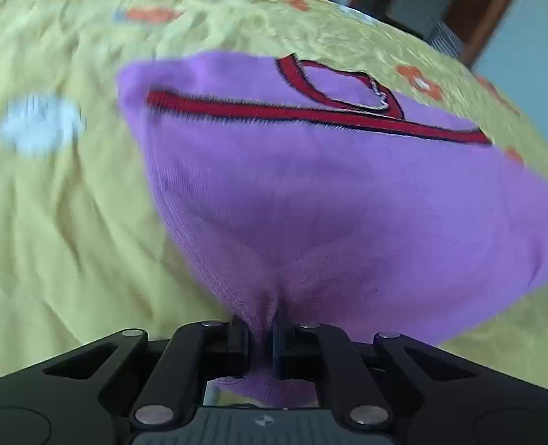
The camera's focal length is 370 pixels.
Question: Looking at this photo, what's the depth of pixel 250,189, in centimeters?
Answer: 21.7

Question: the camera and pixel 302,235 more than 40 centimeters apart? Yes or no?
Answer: no

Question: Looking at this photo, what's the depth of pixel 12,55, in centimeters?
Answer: 23.5

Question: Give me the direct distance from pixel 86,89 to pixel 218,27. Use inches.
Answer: 8.3

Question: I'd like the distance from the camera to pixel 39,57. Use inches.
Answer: 9.7

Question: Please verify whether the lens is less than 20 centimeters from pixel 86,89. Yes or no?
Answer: no

